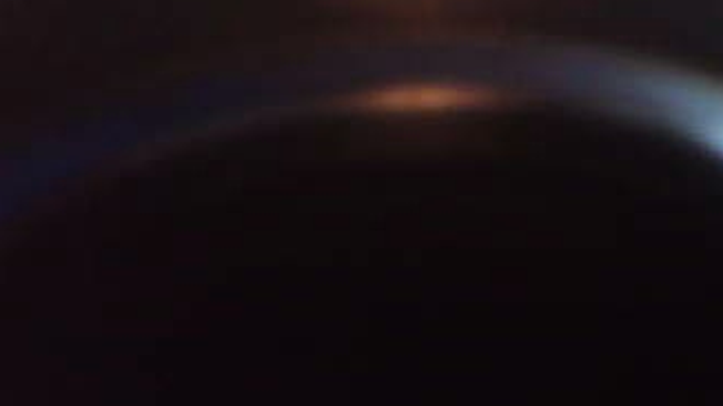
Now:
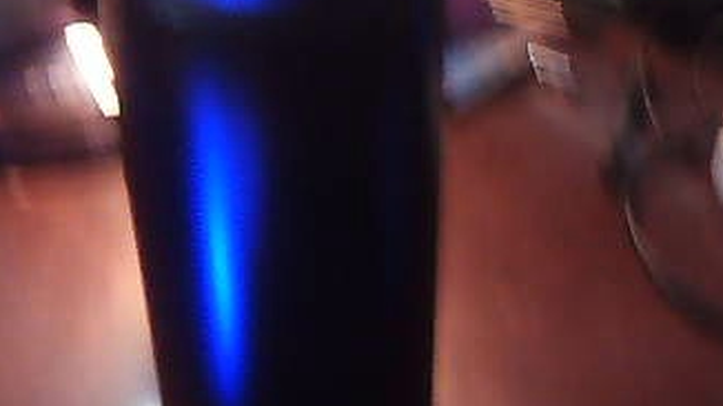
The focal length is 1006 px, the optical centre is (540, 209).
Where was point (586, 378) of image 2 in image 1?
out of view
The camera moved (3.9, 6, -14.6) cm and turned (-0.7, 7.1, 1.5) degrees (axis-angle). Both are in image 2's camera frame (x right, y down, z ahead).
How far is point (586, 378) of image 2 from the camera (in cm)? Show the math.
Same point in image 1: out of view, so can't triangulate
Depth by eye ≈ 35.2 cm
